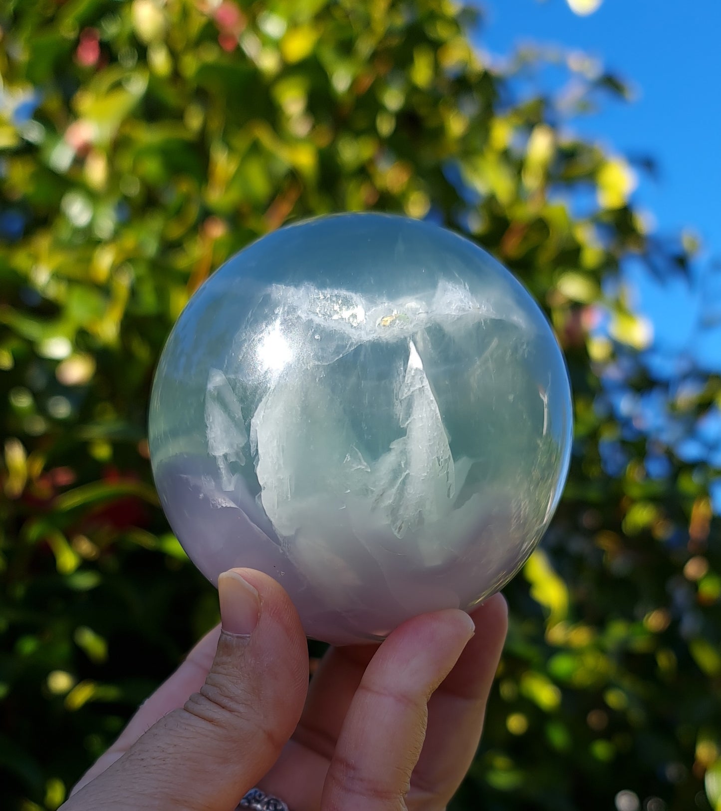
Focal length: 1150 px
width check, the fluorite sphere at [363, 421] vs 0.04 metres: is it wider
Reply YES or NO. YES
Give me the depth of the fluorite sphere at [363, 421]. 0.210 metres
